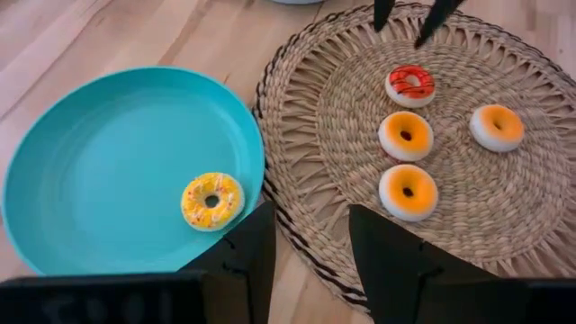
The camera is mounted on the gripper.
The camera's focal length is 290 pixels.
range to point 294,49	32 cm
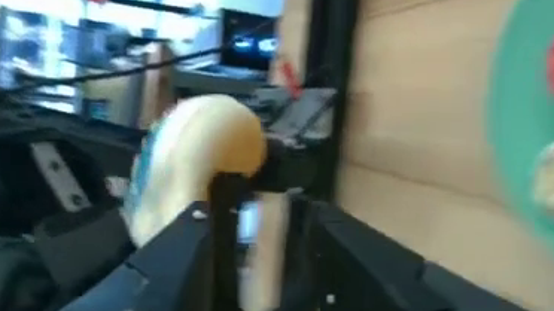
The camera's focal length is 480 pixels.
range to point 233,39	200 cm
